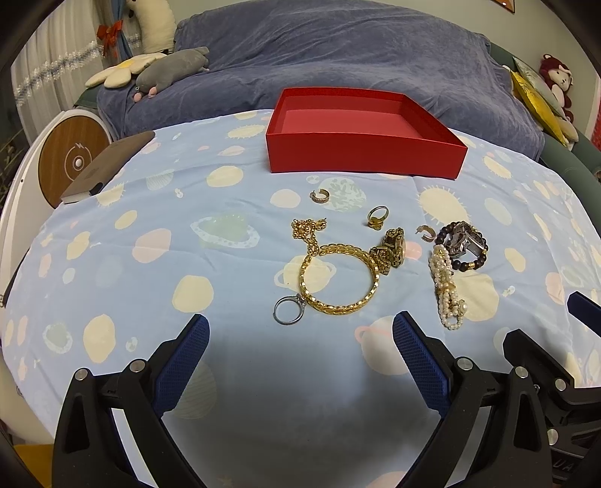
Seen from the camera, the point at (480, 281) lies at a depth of 6.3 inches.
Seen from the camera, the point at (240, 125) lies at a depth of 14.1 inches.
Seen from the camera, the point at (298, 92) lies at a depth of 14.4 inches.
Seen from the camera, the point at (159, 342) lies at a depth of 5.4 inches.
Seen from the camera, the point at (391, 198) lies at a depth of 8.9 inches.
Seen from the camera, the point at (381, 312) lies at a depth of 5.9 inches.
